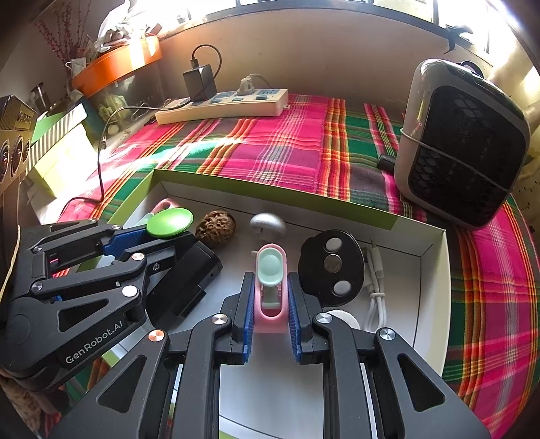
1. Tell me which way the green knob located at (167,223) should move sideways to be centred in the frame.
right
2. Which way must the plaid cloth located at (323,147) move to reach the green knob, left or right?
left
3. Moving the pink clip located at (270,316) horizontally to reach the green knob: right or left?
left
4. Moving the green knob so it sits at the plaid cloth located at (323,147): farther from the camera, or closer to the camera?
farther
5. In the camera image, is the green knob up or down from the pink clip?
up
